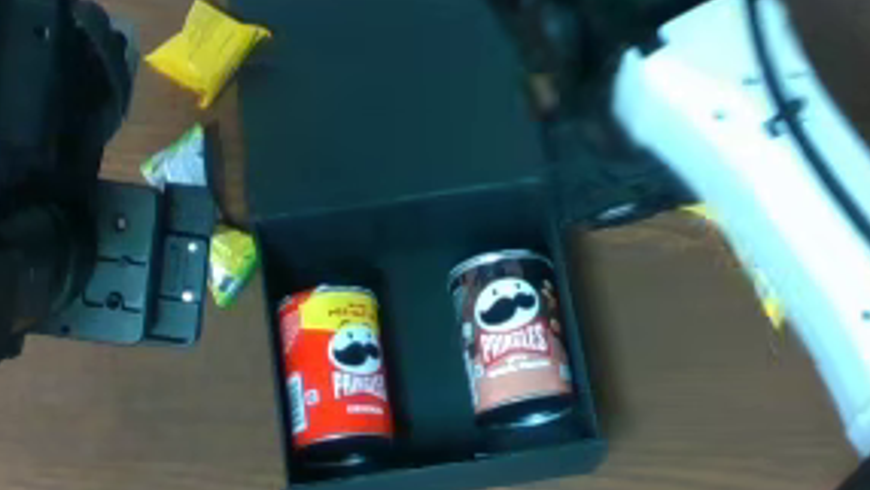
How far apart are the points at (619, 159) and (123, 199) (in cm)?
23.7
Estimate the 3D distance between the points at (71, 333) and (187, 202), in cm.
7.1
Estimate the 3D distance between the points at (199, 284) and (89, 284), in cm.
4.5
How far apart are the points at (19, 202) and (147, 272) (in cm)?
7.5
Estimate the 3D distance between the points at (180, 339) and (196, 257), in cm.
3.5
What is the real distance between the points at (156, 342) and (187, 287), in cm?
2.6
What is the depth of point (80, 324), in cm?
55.5
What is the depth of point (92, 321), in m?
0.555
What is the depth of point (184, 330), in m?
0.576
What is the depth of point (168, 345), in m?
0.577
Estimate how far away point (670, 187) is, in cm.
70.4
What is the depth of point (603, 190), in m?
0.713
